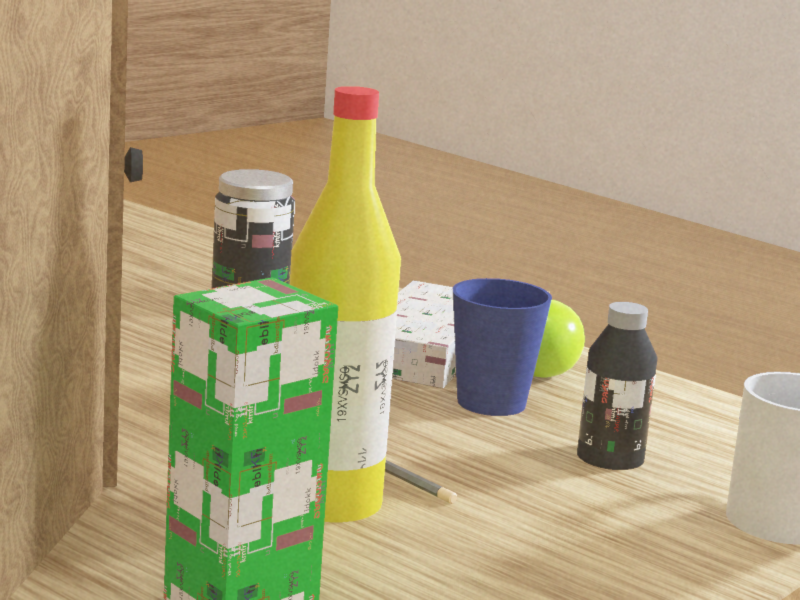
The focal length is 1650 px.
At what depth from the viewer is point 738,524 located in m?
1.206

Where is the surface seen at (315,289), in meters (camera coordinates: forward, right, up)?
(1.119, -0.057, 0.007)

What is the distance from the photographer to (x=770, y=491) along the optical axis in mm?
1181

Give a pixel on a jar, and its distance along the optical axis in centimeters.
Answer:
(252, 227), 153.6 centimeters

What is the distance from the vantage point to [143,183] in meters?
4.466

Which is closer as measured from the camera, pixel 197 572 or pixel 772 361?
pixel 197 572

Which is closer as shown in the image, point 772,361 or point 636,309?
point 636,309

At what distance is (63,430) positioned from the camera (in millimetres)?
1089

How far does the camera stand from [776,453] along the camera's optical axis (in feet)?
3.844

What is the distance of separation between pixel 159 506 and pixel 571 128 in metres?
3.698

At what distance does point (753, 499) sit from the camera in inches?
46.88

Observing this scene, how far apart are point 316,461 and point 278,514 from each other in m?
0.039

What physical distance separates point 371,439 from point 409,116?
4.100 meters

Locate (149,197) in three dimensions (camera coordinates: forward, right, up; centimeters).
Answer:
(433.0, -65.6, 26.9)

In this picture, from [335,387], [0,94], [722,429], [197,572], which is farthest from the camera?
[722,429]

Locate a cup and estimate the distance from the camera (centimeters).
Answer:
[497, 342], 135.5 centimeters

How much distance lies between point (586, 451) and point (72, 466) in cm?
41.2

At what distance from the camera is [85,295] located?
3.605ft

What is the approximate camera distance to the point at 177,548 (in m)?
1.006
